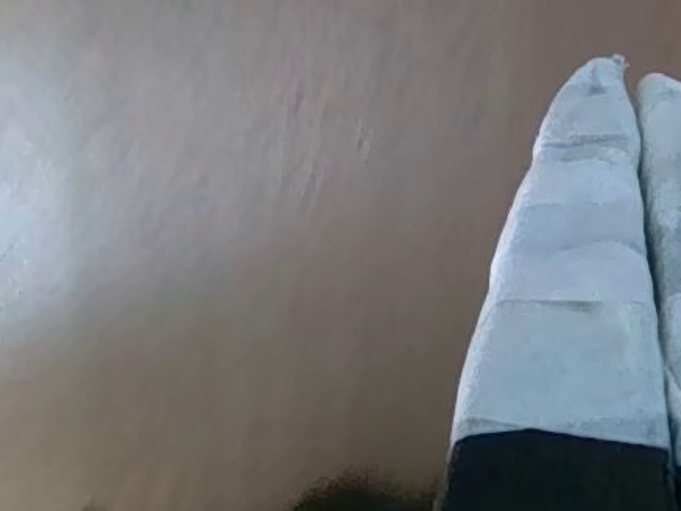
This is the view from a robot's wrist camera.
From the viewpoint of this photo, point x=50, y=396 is 30.6 in away.
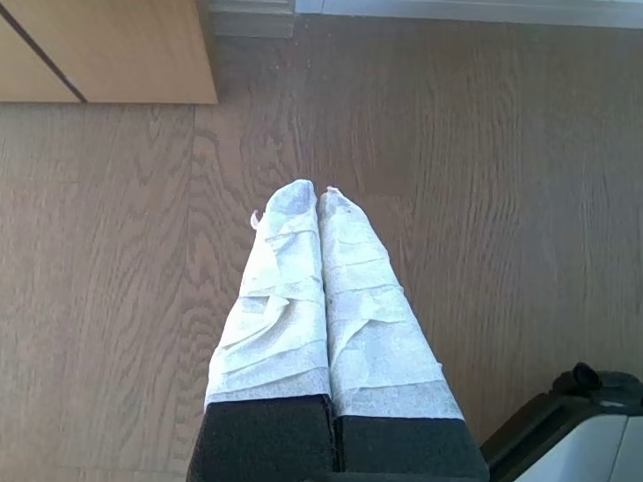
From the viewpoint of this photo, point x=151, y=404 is 24.6 in away.
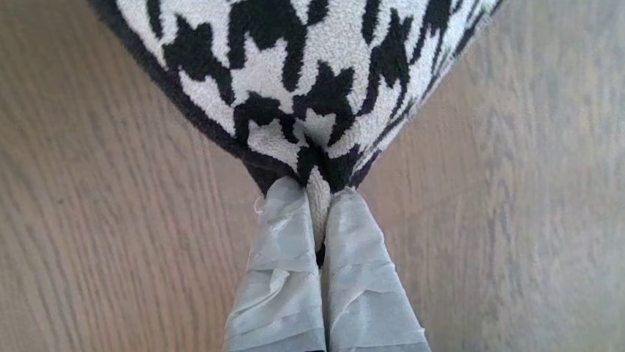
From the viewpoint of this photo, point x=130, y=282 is 10.9 in away.
